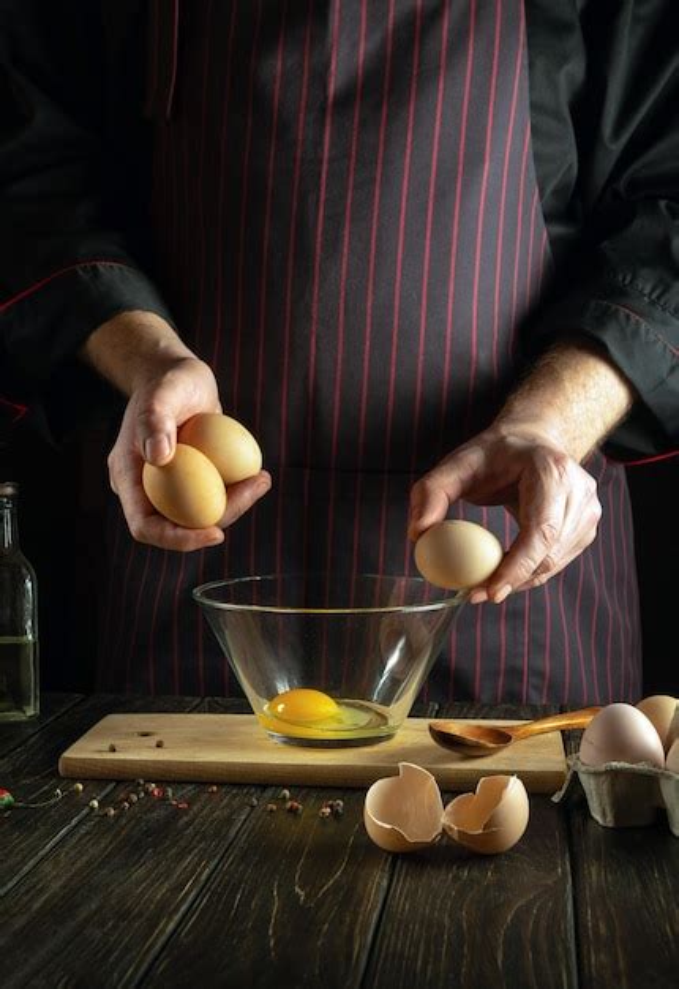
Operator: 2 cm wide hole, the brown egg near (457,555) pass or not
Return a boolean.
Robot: False
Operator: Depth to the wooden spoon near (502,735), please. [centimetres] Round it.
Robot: Roughly 159 cm.
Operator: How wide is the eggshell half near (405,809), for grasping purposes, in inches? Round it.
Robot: It measures about 2 in.
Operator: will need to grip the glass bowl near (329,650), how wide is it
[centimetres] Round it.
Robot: 15 cm wide.
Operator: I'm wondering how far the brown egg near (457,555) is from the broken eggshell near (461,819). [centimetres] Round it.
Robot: About 25 cm apart.
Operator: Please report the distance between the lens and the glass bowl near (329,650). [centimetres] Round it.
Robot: It's about 163 cm away.
